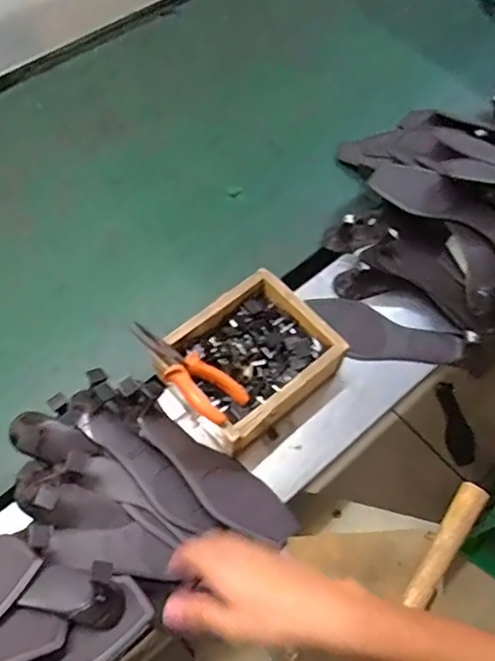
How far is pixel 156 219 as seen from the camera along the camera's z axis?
837 millimetres

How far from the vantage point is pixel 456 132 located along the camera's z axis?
2.670ft

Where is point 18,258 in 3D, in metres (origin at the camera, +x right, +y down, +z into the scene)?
(-0.325, -0.100, 0.801)

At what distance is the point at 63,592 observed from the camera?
0.493 metres

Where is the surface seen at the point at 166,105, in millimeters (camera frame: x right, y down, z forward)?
(-151, -414, 1073)

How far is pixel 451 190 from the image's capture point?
0.734m

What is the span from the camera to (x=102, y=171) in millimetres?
881

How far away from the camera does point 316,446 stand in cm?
65.5

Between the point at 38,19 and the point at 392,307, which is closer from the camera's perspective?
the point at 392,307

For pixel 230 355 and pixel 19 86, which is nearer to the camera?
pixel 230 355

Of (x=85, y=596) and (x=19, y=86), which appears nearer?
(x=85, y=596)

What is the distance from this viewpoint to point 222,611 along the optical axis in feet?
1.368

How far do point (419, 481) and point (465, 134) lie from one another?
0.942 meters

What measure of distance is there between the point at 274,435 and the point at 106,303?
1.033 feet

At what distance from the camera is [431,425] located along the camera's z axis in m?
1.488

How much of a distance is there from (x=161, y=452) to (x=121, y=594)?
148 millimetres

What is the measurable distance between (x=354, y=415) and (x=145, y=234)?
1.309 feet

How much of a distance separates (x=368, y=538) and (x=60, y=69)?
876mm

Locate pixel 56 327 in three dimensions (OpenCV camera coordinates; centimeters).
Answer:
(-26.3, -0.4, 77.1)

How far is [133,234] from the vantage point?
82.9cm

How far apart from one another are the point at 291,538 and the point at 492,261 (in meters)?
0.427

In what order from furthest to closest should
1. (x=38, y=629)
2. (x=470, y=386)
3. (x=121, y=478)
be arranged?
(x=470, y=386) > (x=121, y=478) > (x=38, y=629)

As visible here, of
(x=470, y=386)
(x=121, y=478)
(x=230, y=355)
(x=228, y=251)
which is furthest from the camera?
(x=470, y=386)
